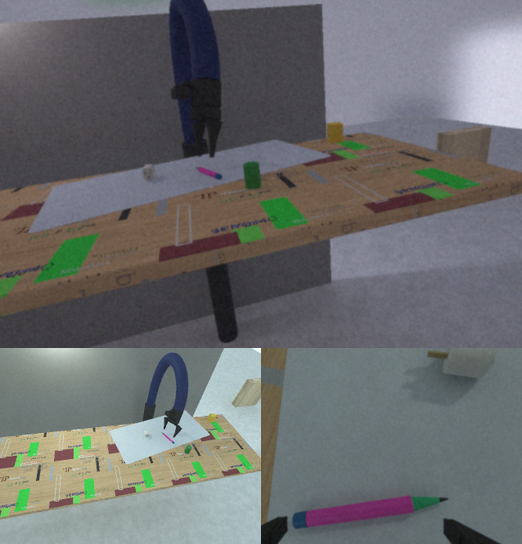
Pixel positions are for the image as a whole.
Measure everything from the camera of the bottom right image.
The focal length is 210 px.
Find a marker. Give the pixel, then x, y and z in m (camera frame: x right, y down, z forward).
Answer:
[362, 511], at (-0.023, 0.051, 0.166)

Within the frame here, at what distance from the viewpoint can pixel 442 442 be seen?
186 mm

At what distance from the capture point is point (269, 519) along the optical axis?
18.0 cm

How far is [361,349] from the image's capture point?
0.201m

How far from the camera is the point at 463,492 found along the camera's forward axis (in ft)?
0.589

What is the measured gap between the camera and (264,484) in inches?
7.32

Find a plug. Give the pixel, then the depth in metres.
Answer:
(468, 352), 0.162 metres

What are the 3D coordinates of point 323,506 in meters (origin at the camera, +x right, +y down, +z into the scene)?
(-0.060, 0.053, 0.180)

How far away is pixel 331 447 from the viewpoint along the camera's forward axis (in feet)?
0.617

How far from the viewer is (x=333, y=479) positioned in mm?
184

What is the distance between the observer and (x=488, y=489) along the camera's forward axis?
17.9 cm
